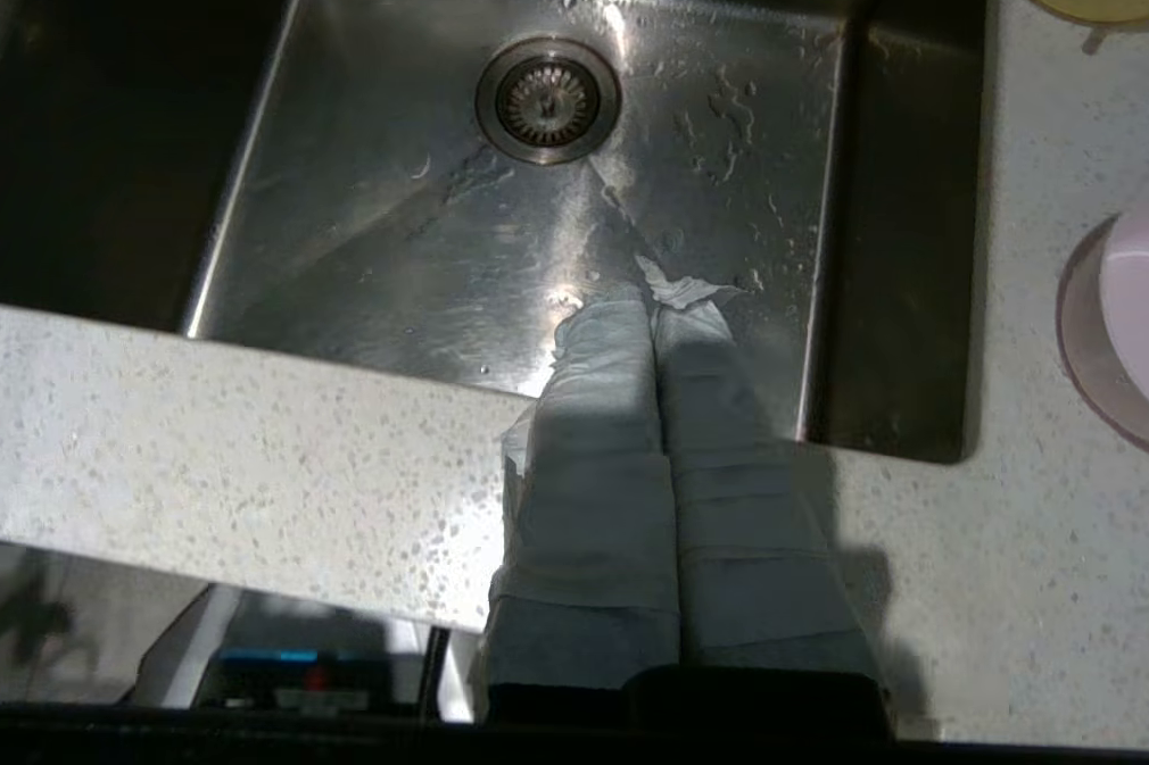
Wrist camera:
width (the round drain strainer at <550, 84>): 119 mm.
